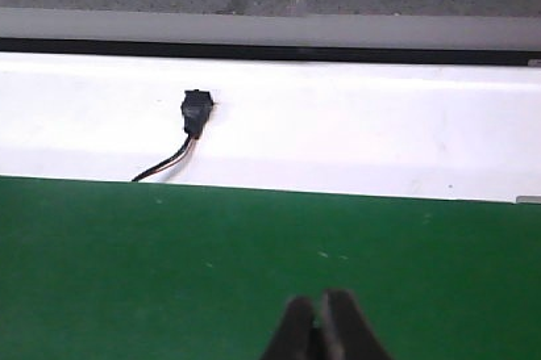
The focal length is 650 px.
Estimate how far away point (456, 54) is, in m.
0.523
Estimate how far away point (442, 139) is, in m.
0.474
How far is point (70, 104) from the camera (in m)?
0.539
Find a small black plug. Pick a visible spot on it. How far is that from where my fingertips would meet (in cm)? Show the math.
Where the fingertips would meet: at (329, 346), depth ≈ 11.7 cm
Small black plug: at (199, 104), depth ≈ 50.5 cm
Forward = object depth - fingertip depth = 50.5 - 11.7 = 38.8 cm
Right of the fingertips ≈ -9.1 cm
Down from the fingertips ≈ -8.2 cm
Distance = sqrt(forward^2 + right^2 + down^2) = sqrt(38.8^2 + (-9.1)^2 + (-8.2)^2) = 40.7 cm
